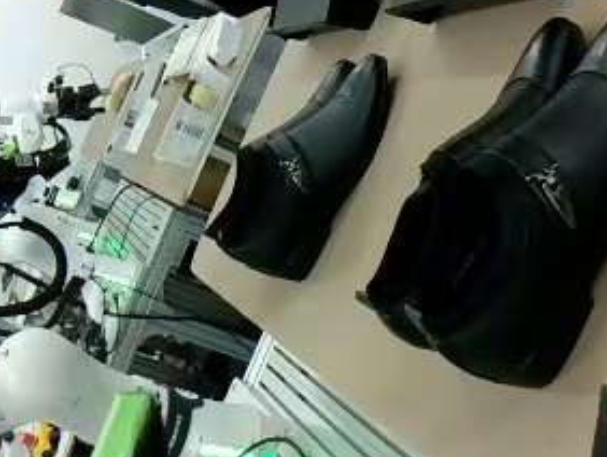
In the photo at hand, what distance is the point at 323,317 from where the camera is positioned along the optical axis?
79.0cm

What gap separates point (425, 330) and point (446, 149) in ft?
0.42

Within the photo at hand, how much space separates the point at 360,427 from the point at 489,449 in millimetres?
427

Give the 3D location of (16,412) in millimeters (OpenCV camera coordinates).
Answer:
(-357, 229, 906)

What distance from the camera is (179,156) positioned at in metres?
2.27

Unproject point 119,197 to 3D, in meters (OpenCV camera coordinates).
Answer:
(-0.719, -0.118, 2.987)

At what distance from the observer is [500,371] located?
465 millimetres

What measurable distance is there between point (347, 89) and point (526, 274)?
45.6 centimetres

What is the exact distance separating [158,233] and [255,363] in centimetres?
103.2

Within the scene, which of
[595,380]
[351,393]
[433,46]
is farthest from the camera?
[433,46]

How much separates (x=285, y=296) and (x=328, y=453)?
0.716ft

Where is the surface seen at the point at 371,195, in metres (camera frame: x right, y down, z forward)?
(0.070, -0.034, 0.802)

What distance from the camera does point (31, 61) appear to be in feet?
16.55

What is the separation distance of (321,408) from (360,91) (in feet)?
1.39

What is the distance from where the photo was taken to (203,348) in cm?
232.1

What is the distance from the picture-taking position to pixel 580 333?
0.47 m

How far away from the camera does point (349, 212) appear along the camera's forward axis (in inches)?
32.69

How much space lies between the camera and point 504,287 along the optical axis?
1.459ft

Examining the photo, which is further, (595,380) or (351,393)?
(351,393)

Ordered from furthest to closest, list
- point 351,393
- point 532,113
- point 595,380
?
point 351,393
point 532,113
point 595,380

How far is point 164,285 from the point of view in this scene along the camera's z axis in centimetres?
224.0

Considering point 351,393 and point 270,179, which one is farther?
point 270,179

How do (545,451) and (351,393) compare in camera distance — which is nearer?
(545,451)
